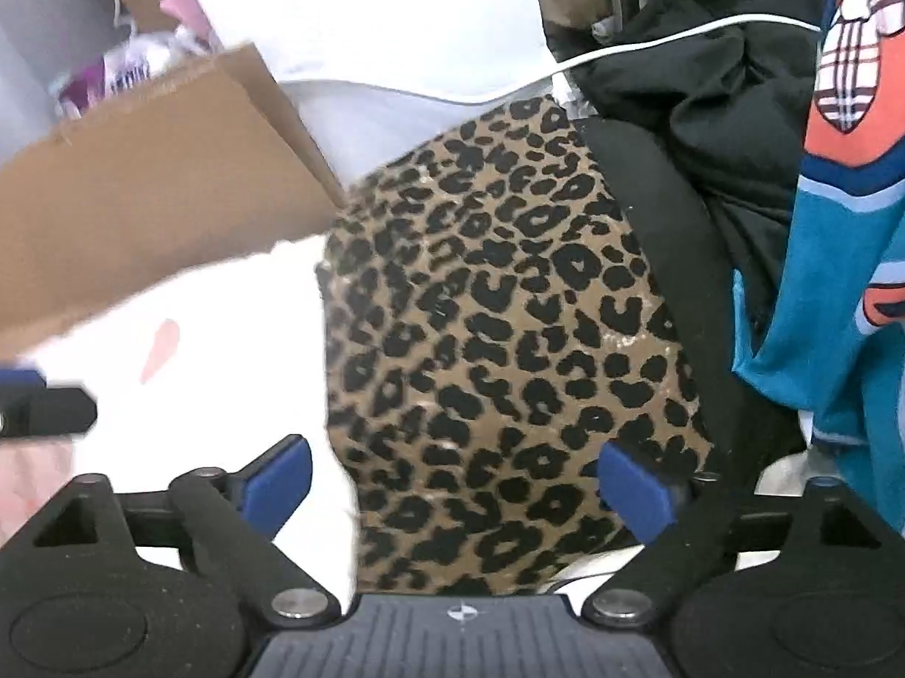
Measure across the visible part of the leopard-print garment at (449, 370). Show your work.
Actual size ≈ 20.0 cm
Opposite edges: (329, 414), (658, 294)
Size in pixels = √((658 - 329)² + (414 - 294)²) = 350 px
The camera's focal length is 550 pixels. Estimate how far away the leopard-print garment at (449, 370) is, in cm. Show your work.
Depth = focal length × actual size / size in pixels = 550 × 20.0 / 350 = 31.4 cm
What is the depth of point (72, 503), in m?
0.070
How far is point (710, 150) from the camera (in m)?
0.349
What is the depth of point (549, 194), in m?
0.350
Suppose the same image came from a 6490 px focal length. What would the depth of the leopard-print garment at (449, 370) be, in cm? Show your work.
Depth = focal length × actual size / size in pixels = 6490 × 20.0 / 350 = 370.9 cm
